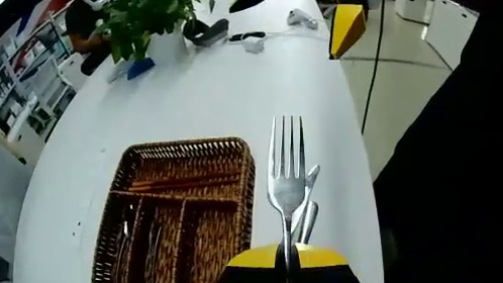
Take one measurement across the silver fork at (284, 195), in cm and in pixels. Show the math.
Real span ≈ 2.2 cm
Edges: (268, 195), (303, 195)
Span in pixels = 303 - 268 = 35 px
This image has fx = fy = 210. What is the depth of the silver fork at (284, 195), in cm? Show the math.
Depth = focal length × real span / span in pixels = 210 × 2.2 / 35 = 13.2 cm
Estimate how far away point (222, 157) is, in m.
0.352
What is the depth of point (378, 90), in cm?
145.9
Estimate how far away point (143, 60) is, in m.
0.594
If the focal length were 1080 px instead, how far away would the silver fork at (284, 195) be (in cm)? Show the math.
Depth = focal length × real span / span in pixels = 1080 × 2.2 / 35 = 67.9 cm
